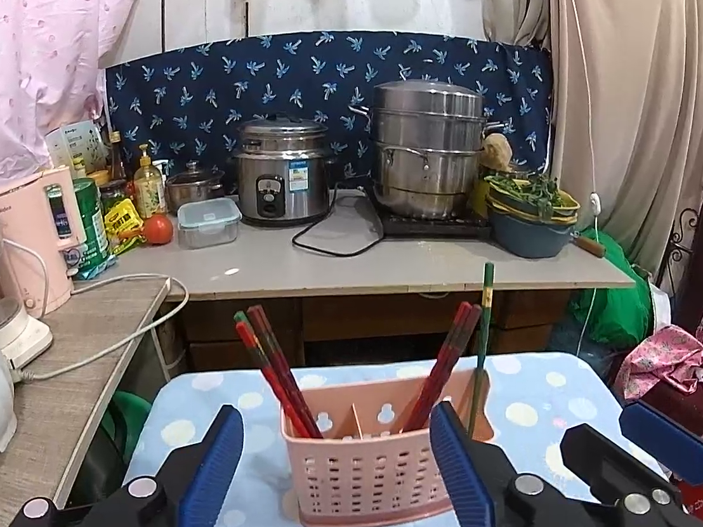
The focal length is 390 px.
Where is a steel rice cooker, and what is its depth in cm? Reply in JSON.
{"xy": [282, 157], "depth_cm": 86.9}
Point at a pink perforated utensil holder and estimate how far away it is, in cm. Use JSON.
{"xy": [366, 475], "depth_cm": 30.5}
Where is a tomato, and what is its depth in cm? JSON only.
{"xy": [158, 228], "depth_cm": 87.0}
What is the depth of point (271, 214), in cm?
92.9
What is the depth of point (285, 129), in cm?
85.3
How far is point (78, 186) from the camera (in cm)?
66.7
